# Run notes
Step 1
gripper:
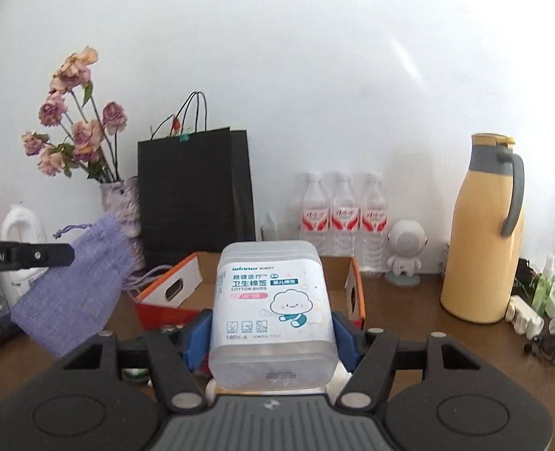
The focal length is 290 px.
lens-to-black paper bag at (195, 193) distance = 57.2cm
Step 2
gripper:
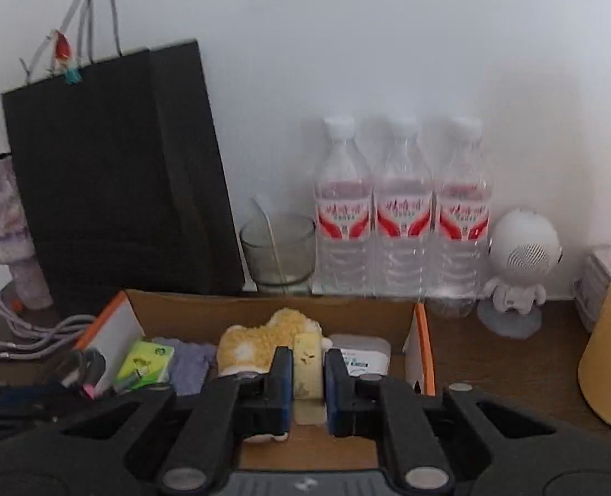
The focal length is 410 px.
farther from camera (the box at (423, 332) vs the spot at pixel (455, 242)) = the spot at pixel (455, 242)
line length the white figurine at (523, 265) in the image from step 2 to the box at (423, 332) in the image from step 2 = 14.1cm
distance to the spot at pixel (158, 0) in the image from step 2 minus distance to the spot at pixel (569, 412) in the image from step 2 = 7.5cm
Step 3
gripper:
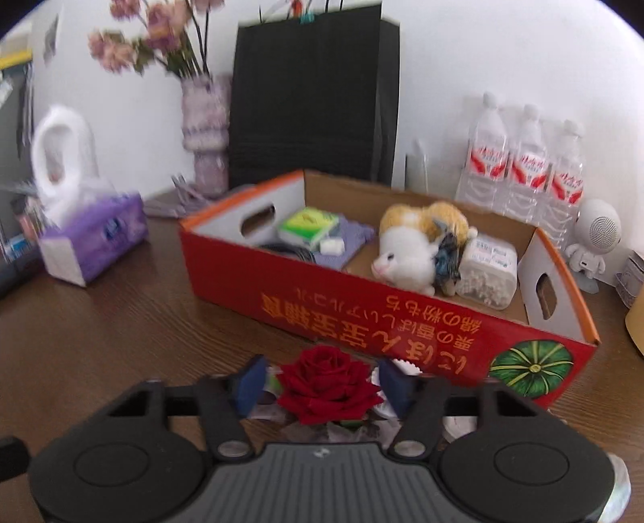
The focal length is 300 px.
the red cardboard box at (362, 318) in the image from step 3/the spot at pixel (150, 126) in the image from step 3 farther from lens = the spot at pixel (150, 126) in the image from step 3
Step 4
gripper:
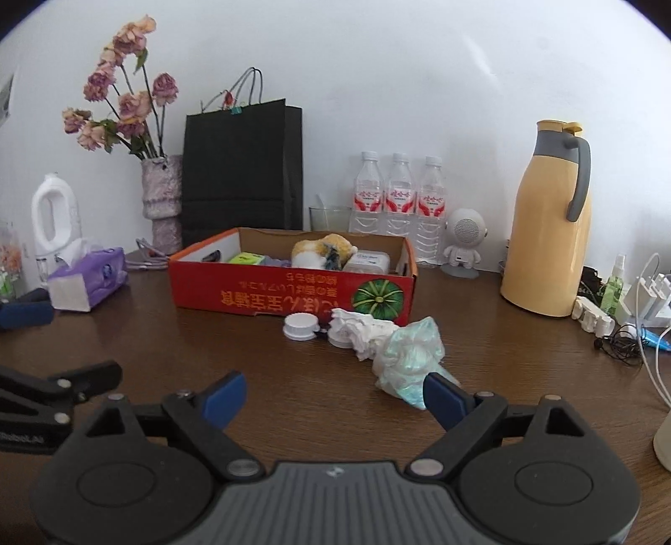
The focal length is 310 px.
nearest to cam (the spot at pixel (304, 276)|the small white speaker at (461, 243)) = the spot at pixel (304, 276)
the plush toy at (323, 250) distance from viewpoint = 49.4cm
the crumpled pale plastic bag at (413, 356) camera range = 23.7cm
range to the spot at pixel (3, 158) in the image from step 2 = 43.2cm
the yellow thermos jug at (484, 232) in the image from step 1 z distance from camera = 36.1cm
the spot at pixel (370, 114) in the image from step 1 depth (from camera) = 55.7cm
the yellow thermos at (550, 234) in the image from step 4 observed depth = 37.3cm
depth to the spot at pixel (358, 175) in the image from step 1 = 58.0cm
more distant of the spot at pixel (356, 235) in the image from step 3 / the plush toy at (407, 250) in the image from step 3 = the spot at pixel (356, 235) in the image from step 3
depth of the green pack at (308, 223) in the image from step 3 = 34.4cm
